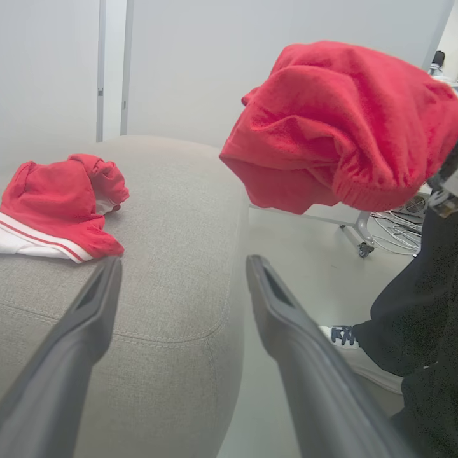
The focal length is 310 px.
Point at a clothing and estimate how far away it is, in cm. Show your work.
Pixel: (345, 132)
Endpoints: (316, 203), (376, 51)
Size in pixels = sqrt((376 - 316)^2 + (203 - 51)^2) = 163 px
Actual size ≈ 9.1 cm
Distance from the camera = focal length * actual size / size in pixels = 310 * 9.1 / 163 = 17.3 cm
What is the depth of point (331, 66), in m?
0.172
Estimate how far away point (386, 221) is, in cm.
174.5
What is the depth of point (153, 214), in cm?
51.7
